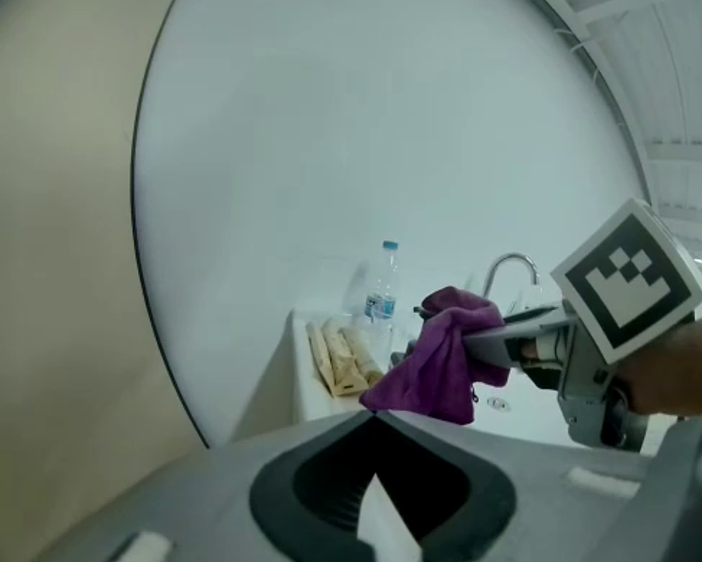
I need to know: is the cloth seen at (x=437, y=363) over 0.4 m from the camera? Yes or no?
Answer:
no
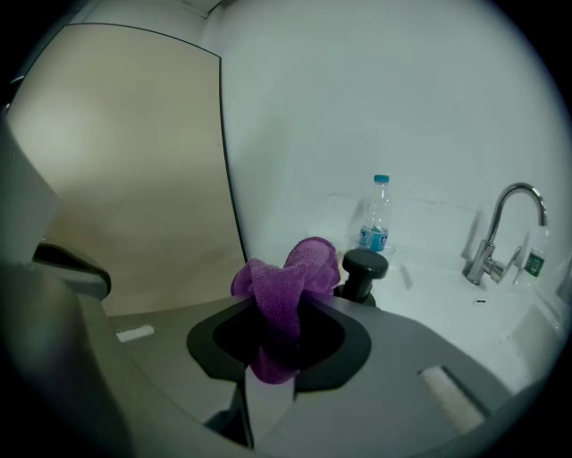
I need to know: is point (x=180, y=279) over 0.7 m from the camera? Yes or no?
Answer:
no
